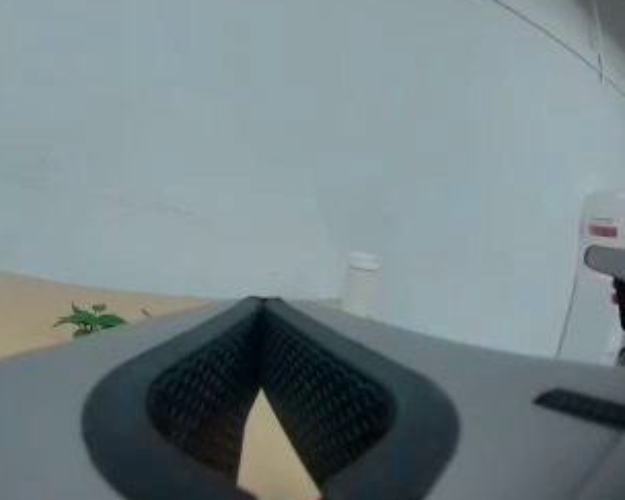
Compared to pixel (303, 151), how much farther from the lens is pixel (469, 66)? No need to be exact. Answer in a sentence. The front-to-back separation from pixel (303, 151) back to pixel (469, 66) is 189 mm.
Compared to pixel (245, 64), how much farther from the lens is pixel (369, 143)? No need to be exact. Answer in a sentence. The front-to-back separation from pixel (245, 64) back to pixel (369, 143) is 211 mm.
Compared to pixel (56, 79), how much farther from the lens is pixel (445, 231)? No need to be exact. Answer in a sentence. The front-to-back separation from pixel (56, 79) back to pixel (445, 231) is 610 mm.
What is the distance between the camera and pixel (391, 81)? No need to be exact. Answer in a sentence. Looking through the camera, pixel (391, 81) is about 990 mm away.
